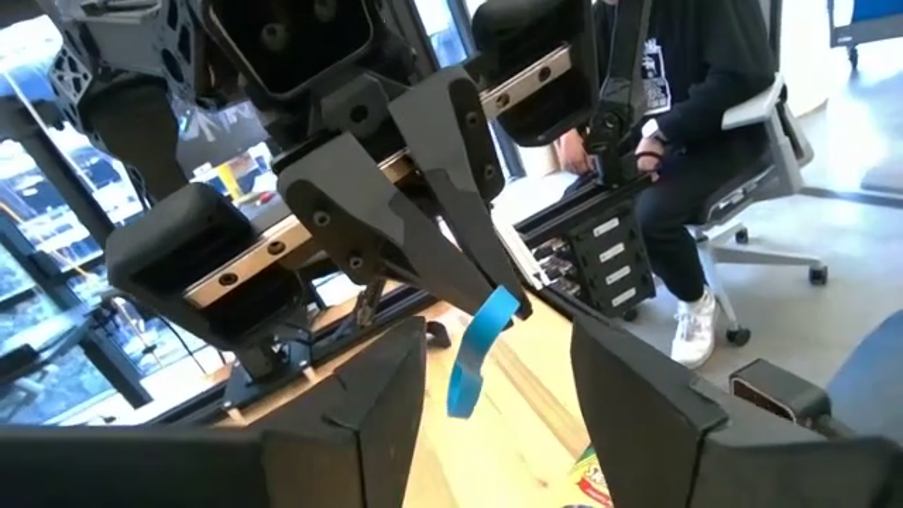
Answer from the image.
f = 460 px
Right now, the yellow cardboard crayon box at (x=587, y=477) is 26.5 cm from the gripper tips.
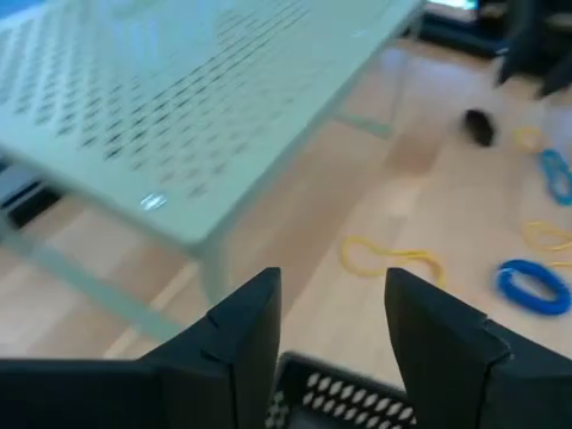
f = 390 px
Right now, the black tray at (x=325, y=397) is 14.6 cm from the gripper tips.
